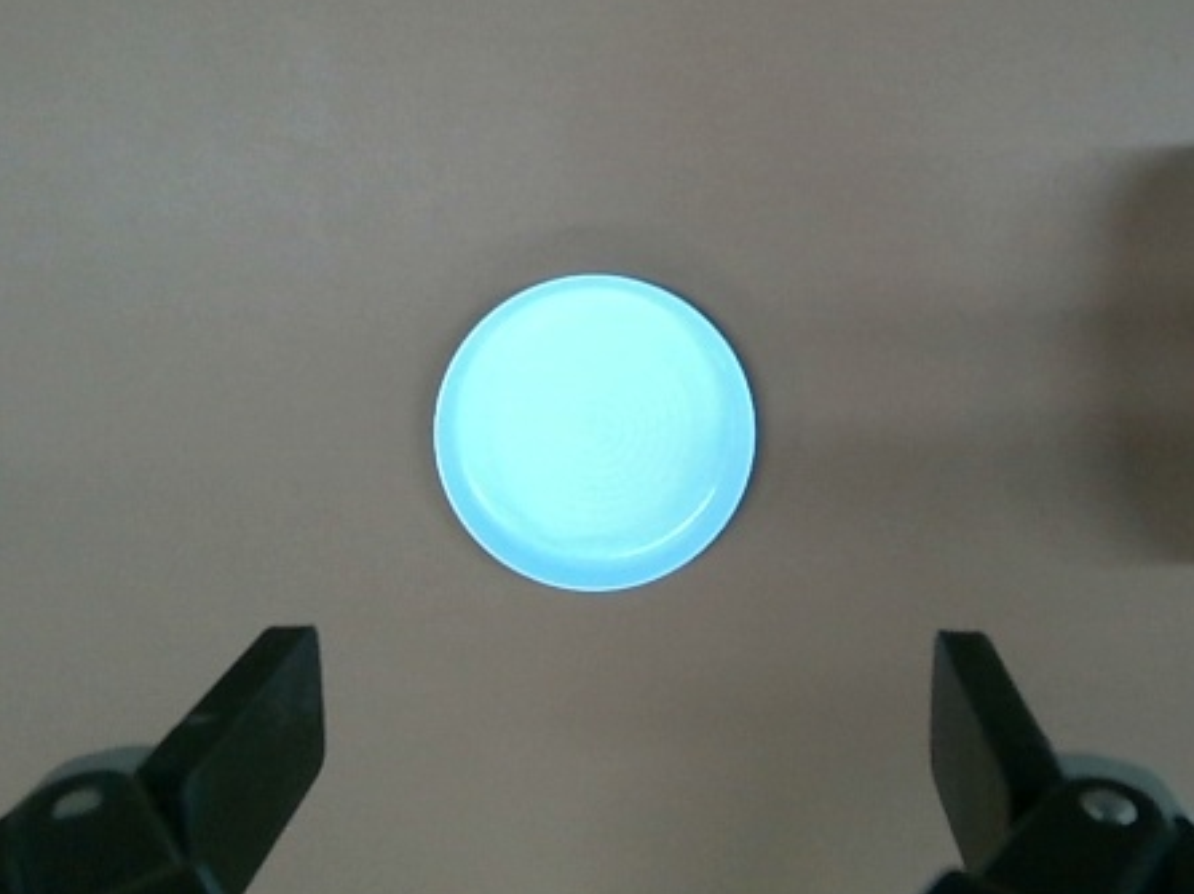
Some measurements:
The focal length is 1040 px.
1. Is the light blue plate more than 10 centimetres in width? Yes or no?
Yes.
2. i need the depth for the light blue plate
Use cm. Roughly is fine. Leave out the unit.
62
